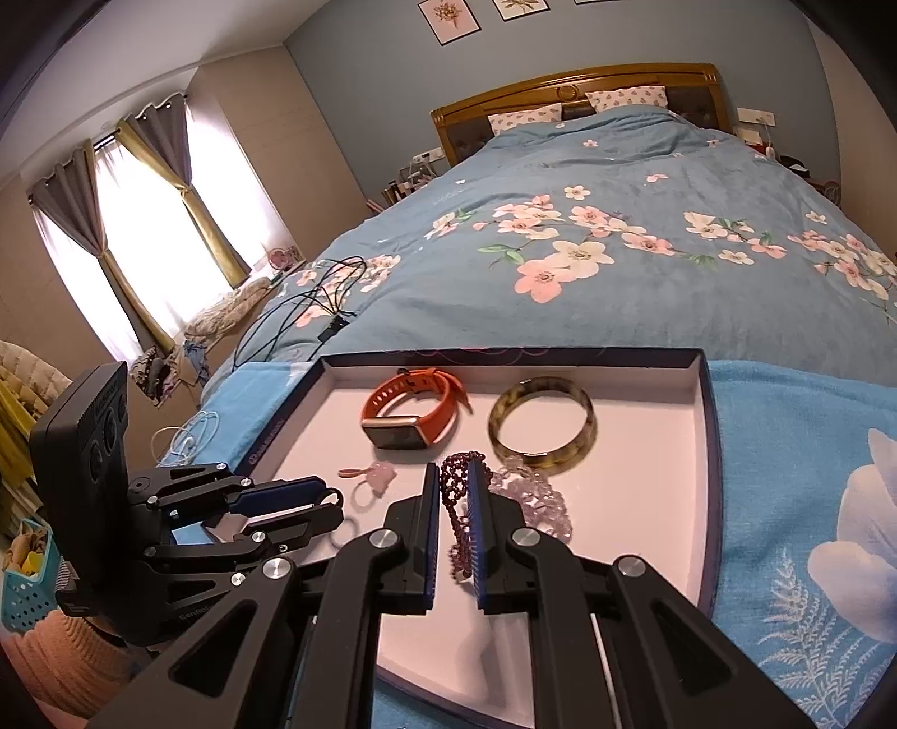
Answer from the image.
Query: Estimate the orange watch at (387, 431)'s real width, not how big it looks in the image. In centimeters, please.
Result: 6.8
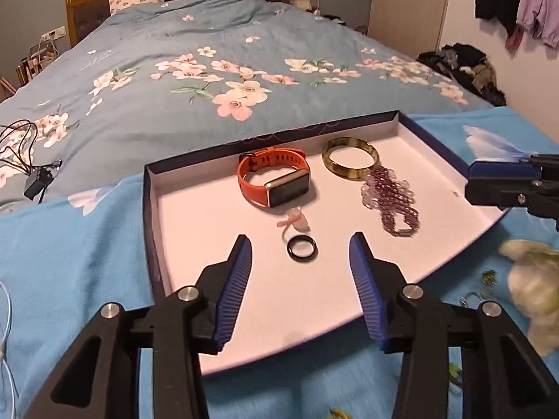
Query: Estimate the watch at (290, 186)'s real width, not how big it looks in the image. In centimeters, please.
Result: 6.2
